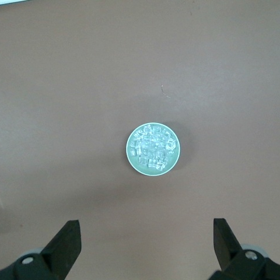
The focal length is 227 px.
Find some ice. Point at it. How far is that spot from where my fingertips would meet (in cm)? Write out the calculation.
Where the fingertips would meet: at (147, 223), depth ≈ 16.4 cm
Ice: at (154, 147), depth ≈ 58.4 cm
Forward = object depth - fingertip depth = 58.4 - 16.4 = 42.0 cm
Right of the fingertips ≈ -0.8 cm
Down from the fingertips ≈ -4.3 cm
Total distance = √(forward² + right² + down²) = √(42.0² + (-0.8)² + (-4.3)²) = 42.2 cm
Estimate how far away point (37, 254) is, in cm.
10.7
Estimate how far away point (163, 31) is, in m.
0.589
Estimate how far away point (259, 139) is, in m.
0.617
